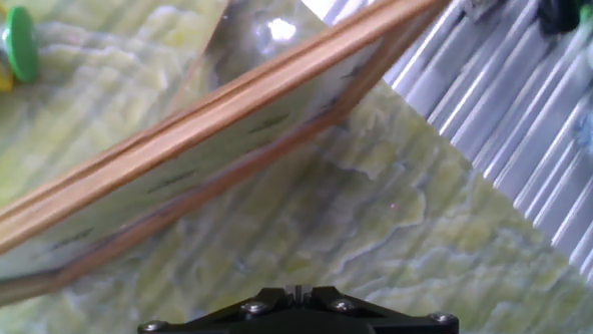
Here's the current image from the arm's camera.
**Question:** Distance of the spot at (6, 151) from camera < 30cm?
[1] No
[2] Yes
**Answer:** 1

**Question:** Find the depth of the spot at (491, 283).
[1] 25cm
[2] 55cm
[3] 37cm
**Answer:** 2

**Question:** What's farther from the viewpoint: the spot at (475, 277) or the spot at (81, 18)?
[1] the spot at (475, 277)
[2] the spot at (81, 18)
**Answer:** 1

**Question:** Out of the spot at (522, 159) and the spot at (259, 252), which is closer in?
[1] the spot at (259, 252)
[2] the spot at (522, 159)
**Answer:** 1

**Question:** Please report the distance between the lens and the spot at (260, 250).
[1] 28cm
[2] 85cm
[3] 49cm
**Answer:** 3

